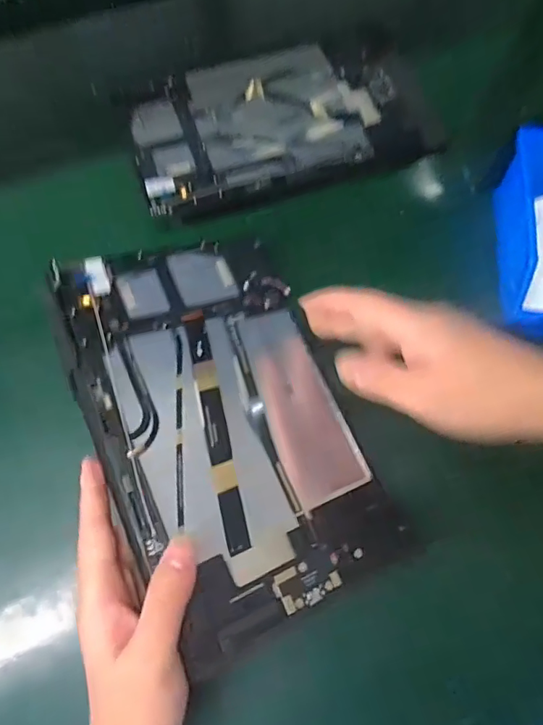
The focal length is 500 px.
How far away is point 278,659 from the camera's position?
0.33 metres

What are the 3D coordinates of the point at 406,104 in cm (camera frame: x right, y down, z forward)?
(12.2, -23.3, 45.3)

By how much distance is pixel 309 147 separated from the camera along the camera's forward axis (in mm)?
431

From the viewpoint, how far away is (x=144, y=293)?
324 mm

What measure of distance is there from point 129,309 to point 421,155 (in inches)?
11.44

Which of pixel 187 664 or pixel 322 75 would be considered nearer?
pixel 187 664

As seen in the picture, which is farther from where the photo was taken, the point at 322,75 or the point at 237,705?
the point at 322,75

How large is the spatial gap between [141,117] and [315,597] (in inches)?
15.64

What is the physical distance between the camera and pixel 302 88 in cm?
44.9

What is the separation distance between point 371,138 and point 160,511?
35.4cm

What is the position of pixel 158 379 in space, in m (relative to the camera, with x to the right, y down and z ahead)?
(-0.068, 0.010, 0.303)

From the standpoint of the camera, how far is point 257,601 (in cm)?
26.7

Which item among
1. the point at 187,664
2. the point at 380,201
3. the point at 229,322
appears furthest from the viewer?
the point at 380,201

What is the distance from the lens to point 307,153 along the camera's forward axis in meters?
0.43

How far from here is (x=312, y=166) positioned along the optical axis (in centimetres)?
42.5

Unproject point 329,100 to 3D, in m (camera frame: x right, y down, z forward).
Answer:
(0.052, -0.233, 0.447)

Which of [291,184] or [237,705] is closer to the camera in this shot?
[237,705]

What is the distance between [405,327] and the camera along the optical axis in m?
0.27

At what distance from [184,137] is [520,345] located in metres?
0.32

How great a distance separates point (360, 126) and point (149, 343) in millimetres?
280

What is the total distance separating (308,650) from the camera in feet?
1.09

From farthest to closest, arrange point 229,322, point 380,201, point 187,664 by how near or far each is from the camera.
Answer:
point 380,201 → point 229,322 → point 187,664

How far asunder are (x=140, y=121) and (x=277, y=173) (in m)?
0.13
